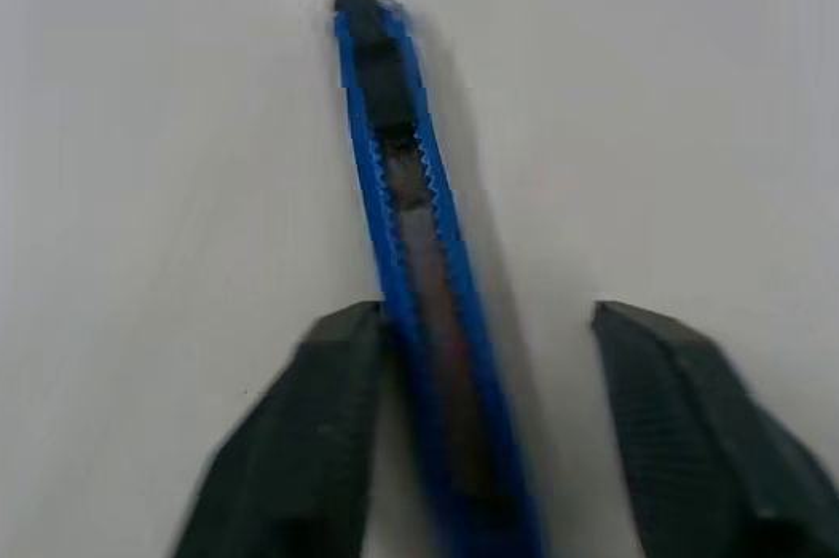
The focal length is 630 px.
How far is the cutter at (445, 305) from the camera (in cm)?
9.9
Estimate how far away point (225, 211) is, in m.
0.119
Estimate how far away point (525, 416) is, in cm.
9.7
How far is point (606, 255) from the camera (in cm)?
11.1
